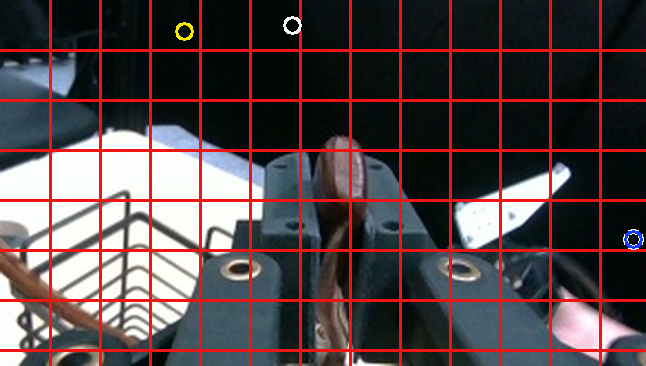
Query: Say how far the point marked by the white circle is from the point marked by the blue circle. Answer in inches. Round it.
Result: 38 inches.
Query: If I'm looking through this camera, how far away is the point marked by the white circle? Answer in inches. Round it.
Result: 52 inches.
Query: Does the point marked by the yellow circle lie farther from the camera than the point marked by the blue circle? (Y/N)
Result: Y.
